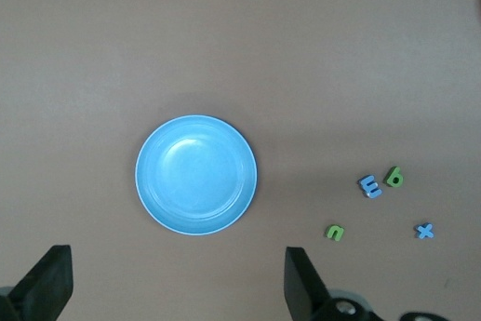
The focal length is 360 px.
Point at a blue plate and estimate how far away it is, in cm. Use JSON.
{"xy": [196, 164], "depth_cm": 61.1}
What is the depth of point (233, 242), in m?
0.623
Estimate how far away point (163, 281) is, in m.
0.629
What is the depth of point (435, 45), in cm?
60.0
